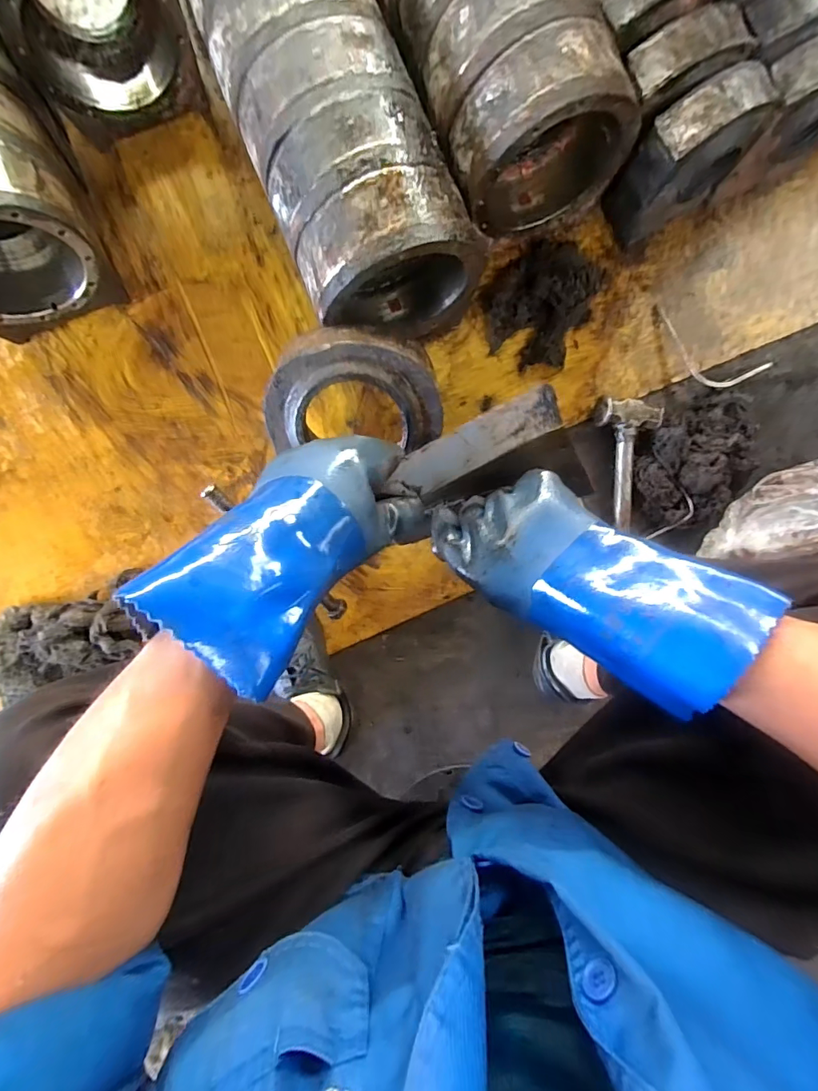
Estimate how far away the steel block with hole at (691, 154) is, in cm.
65.8
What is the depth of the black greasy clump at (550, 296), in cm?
75.3
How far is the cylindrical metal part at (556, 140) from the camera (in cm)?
61.1
